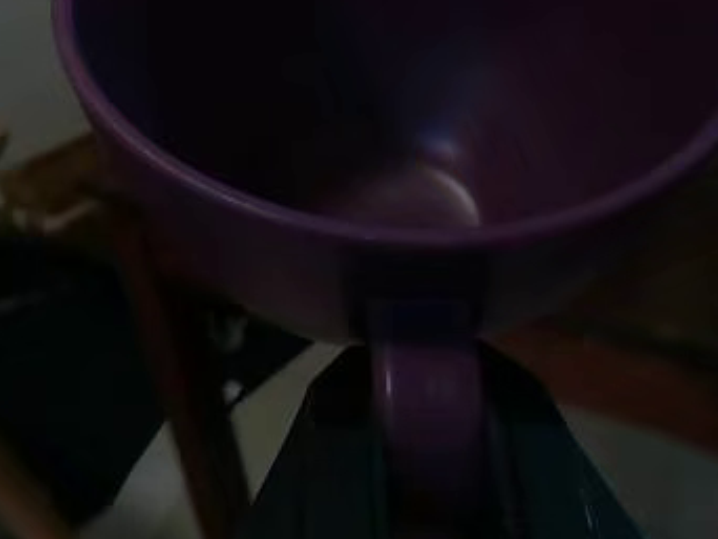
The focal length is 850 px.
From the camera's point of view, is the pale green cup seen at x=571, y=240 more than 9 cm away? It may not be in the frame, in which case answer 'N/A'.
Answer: N/A
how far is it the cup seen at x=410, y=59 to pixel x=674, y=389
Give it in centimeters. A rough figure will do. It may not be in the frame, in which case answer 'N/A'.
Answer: 25 cm
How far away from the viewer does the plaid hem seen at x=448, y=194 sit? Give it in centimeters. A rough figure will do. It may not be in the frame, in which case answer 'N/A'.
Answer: N/A
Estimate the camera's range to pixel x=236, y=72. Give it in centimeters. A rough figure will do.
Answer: 15 cm
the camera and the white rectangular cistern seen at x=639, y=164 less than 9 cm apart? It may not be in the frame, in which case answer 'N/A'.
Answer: N/A
